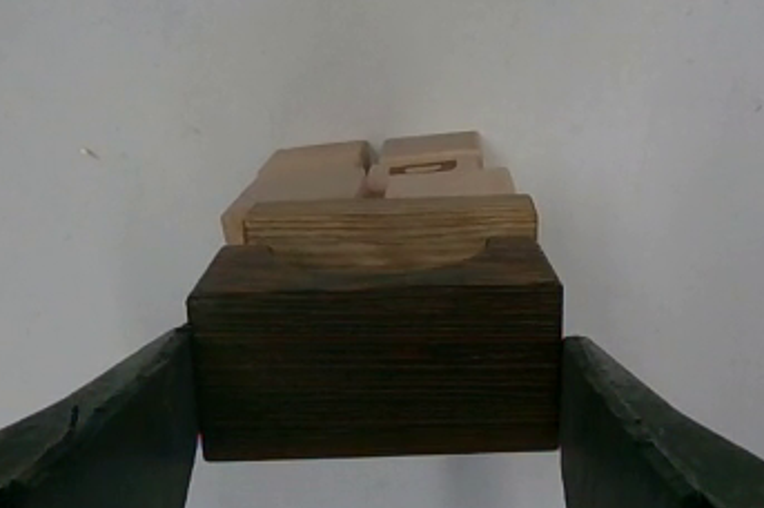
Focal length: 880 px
1. Please tell me how long the dark brown block located at 319,364 is. [cm] Tell me briefly.
Around 5.8 centimetres, longest side.
2. How wide must the gripper open to fit around the dark brown block located at 319,364? [cm] Tell me briefly.
Just about 3.0 centimetres.
3. From where this photo was taken, how far away is the dark brown block located at 319,364? [cm] Tell me briefly.
I'd say 14.0 centimetres.
